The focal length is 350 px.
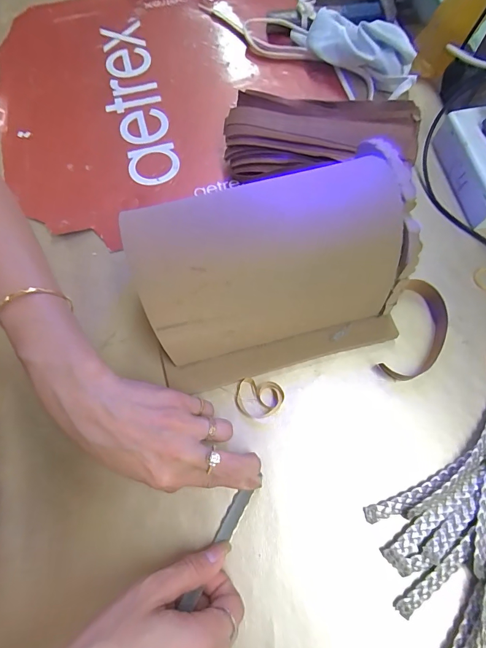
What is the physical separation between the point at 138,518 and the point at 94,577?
0.047 metres

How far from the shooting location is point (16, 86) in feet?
1.459

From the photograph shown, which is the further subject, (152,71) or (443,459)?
(152,71)

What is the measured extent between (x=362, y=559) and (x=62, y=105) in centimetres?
56.3

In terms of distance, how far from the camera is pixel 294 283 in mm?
252

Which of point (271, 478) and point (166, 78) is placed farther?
point (166, 78)

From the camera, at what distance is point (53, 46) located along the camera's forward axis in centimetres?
47.6

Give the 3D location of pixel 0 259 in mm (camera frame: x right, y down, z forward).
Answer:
(-172, -45, 256)

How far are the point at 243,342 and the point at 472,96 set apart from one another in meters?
0.370

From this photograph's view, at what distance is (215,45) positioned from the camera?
45.3 centimetres

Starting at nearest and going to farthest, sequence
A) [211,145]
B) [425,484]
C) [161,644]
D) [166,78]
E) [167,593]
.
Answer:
[161,644], [167,593], [425,484], [211,145], [166,78]

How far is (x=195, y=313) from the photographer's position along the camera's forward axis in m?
0.249

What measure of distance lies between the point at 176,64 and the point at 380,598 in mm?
590

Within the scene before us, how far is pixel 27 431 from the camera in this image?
0.995 ft

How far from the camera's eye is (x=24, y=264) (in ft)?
0.865

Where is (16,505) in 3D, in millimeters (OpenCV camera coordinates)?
(-177, 144, 275)

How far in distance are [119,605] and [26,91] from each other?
0.541 m

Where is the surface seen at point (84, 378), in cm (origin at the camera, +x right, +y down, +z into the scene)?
(-10.8, 3.8, 24.2)

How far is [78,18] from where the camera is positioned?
49.0 centimetres

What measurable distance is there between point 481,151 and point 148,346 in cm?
37.7

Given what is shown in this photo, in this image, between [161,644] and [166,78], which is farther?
[166,78]

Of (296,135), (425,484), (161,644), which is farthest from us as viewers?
(296,135)

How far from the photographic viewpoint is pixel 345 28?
405 millimetres
